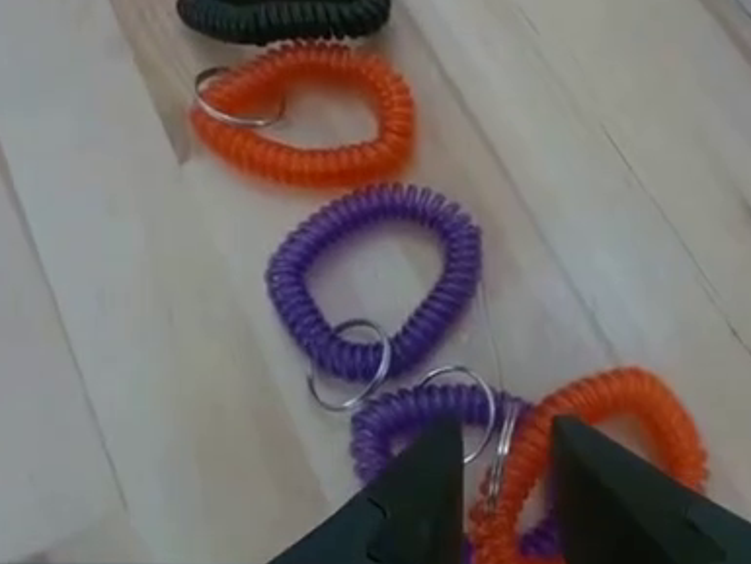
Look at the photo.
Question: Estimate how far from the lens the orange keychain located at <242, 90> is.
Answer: 17.3cm

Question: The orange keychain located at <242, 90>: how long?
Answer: 6.1cm

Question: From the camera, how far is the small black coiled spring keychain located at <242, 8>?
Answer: 17.4cm

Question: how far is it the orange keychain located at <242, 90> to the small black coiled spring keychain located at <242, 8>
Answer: 2.4cm

